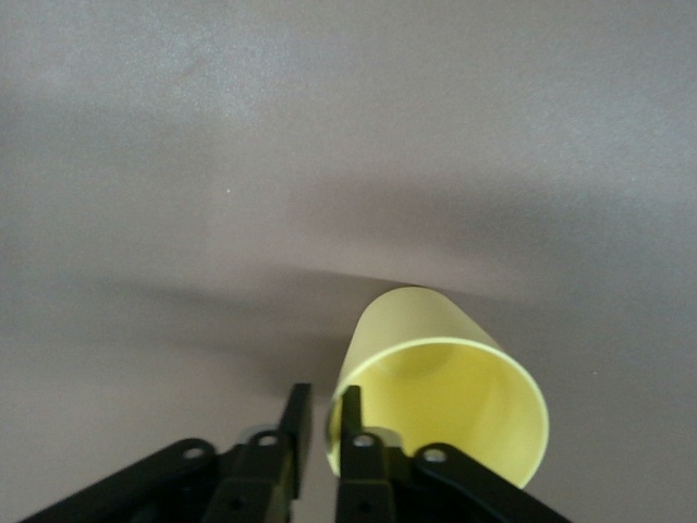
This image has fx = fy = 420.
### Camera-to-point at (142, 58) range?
Approx. 185 mm

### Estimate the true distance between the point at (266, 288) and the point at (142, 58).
Approx. 118 mm

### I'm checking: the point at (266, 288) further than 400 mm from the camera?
No

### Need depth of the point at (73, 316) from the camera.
Approx. 219 mm

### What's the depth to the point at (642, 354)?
Approx. 225 mm

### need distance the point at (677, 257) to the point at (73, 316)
Approx. 311 mm

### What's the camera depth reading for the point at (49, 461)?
Approx. 244 mm

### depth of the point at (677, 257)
Approx. 210 mm

